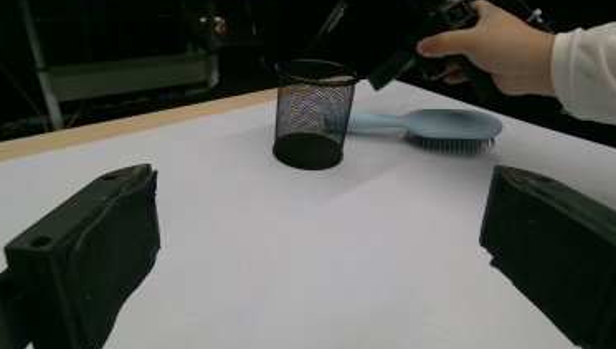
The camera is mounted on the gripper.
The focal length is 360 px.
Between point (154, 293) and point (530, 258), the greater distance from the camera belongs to point (154, 293).
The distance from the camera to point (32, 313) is 6.0 centimetres.
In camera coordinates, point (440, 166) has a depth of 43.6 centimetres.
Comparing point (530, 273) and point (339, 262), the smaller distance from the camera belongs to point (530, 273).
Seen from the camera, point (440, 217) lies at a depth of 34.4 centimetres.
